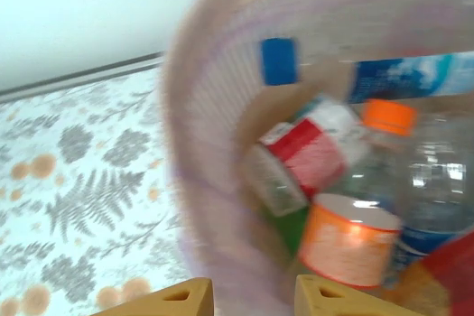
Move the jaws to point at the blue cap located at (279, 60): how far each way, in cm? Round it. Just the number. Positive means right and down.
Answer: 2, -3
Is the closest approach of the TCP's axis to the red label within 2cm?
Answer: No
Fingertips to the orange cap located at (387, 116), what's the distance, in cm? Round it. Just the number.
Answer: 16
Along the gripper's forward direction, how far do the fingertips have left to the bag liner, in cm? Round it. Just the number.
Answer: 9
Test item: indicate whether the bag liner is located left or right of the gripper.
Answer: left
